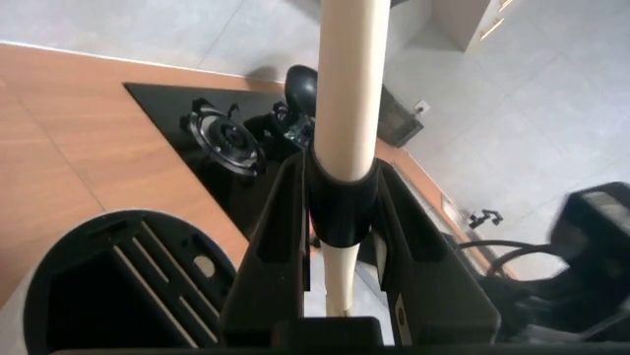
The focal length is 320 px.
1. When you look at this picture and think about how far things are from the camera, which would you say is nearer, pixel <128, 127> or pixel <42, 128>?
pixel <42, 128>
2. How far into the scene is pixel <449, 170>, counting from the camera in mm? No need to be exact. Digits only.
2142
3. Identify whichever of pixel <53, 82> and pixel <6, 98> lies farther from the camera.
pixel <53, 82>
